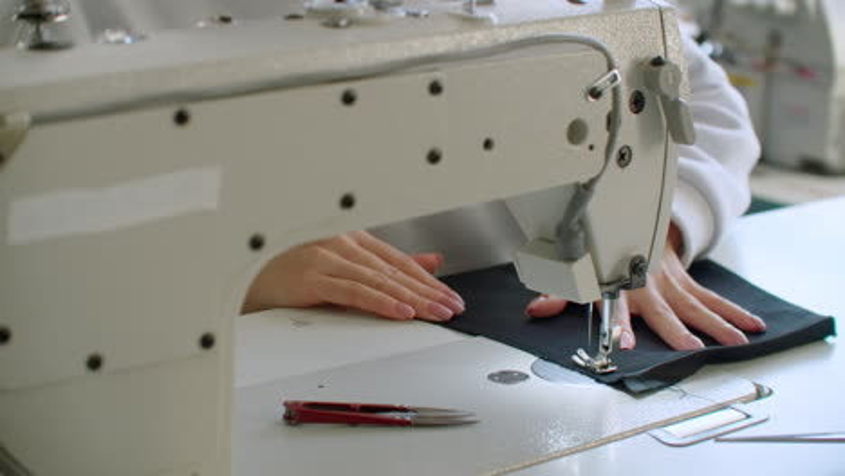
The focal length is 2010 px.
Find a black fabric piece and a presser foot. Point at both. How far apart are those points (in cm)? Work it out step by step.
Black fabric piece: pixel (650, 352), depth ≈ 125.8 cm
Presser foot: pixel (603, 338), depth ≈ 121.8 cm
Offset across the image ≈ 3.5 cm
Depth offset = 125.8 - 121.8 = 4.0 cm
Distance = sqrt(offset across the image^2 + depth offset^2) = sqrt(3.5^2 + 4.0^2) = 5.3 cm
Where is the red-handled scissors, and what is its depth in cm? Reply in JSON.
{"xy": [372, 415], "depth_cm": 116.1}
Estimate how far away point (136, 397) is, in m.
1.020
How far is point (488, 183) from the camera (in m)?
1.082
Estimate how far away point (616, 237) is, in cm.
115.9
